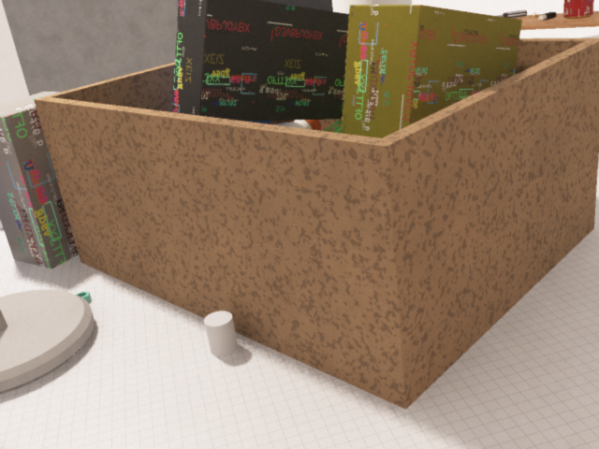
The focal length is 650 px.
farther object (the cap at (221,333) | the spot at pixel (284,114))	spot at pixel (284,114)
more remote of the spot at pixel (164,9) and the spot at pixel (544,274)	spot at pixel (164,9)
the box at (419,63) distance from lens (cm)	43
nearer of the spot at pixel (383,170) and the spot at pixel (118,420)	spot at pixel (383,170)
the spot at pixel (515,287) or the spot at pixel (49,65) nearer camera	spot at pixel (515,287)
